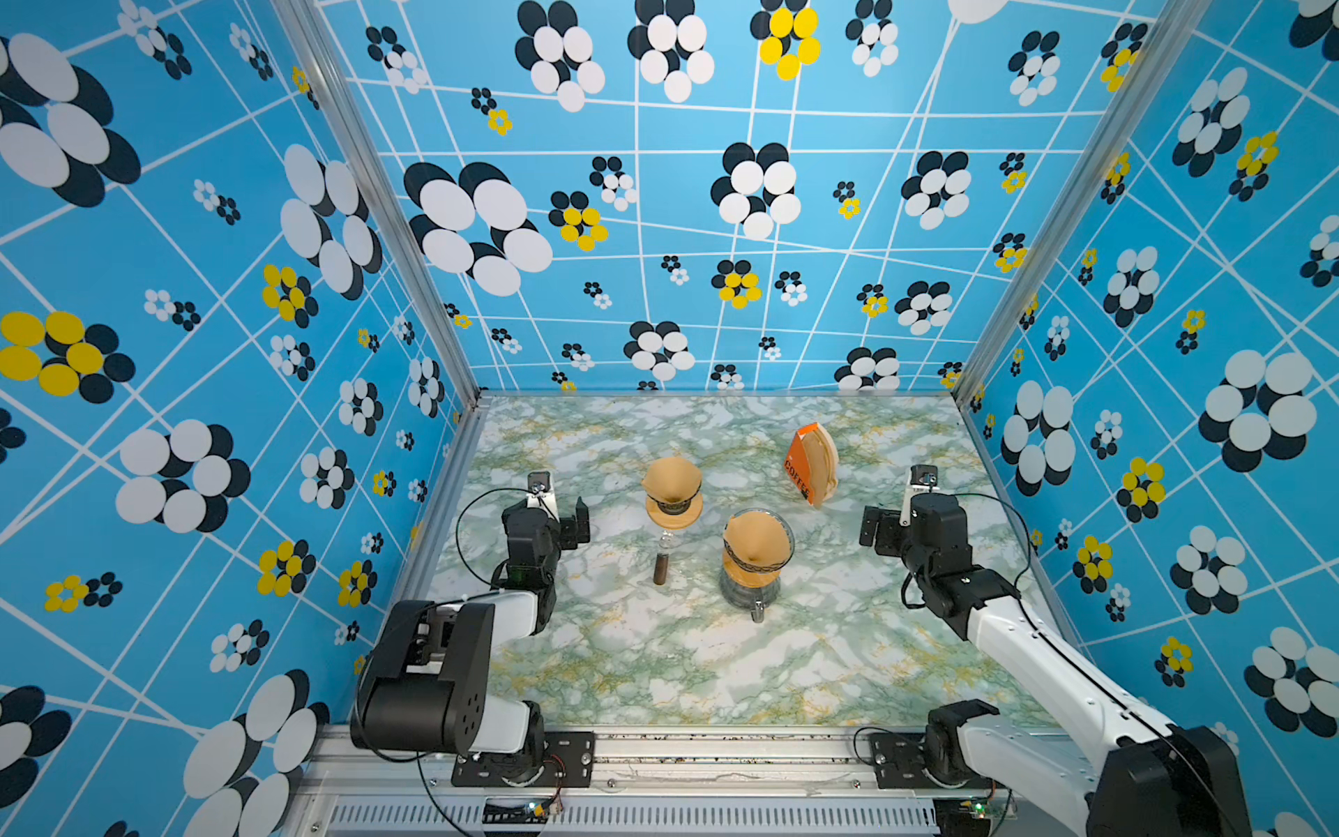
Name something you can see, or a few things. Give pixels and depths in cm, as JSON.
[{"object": "green glass dripper", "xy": [668, 508], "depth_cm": 89.8}, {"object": "clear glass dripper", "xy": [759, 540], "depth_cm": 81.8}, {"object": "glass server with wooden handle", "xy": [661, 563], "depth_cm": 88.0}, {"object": "wooden ring dripper holder", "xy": [684, 520], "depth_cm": 88.0}, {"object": "orange coffee filter pack", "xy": [811, 462], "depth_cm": 99.9}]
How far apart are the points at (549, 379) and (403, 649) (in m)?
0.846
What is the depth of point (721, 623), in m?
0.888
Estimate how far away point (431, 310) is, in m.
1.053
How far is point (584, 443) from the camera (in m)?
1.139
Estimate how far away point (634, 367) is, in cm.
122.5
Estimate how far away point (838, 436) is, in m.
1.152
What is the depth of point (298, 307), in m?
0.729
